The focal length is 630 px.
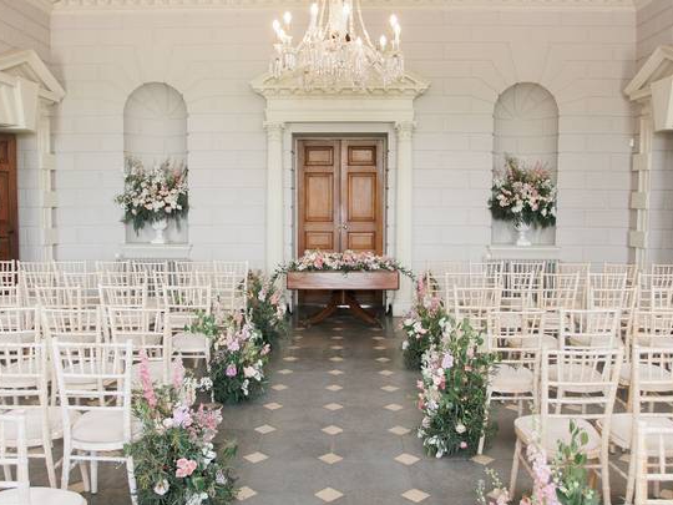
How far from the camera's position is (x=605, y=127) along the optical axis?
8.62 m

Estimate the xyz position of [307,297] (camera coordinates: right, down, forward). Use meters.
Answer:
(-0.45, 0.69, 9.69)

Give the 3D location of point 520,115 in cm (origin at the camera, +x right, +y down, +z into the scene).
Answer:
(274, -204, 928)

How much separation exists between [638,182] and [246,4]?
5.87 metres

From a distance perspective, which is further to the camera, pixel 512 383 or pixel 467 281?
pixel 467 281

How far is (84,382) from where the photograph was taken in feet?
14.1

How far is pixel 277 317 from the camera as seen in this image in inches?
260

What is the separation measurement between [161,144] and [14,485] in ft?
25.9

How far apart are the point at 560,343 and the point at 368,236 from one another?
249 inches

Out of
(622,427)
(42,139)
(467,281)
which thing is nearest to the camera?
(622,427)

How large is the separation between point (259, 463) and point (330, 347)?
310 cm

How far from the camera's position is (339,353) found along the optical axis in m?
6.72

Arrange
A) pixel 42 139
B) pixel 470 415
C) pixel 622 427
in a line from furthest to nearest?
1. pixel 42 139
2. pixel 470 415
3. pixel 622 427

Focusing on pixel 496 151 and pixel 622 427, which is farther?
pixel 496 151

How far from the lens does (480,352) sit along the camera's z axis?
4045 millimetres

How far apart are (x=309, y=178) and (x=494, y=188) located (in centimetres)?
274

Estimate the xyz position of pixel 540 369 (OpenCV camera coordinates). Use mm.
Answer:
(1089, 625, 3340)

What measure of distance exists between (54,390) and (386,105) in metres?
6.14

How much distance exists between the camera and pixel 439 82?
8731 millimetres

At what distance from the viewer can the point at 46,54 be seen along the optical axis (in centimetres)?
877

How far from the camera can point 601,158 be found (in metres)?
8.64

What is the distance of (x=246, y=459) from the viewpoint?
13.1 feet
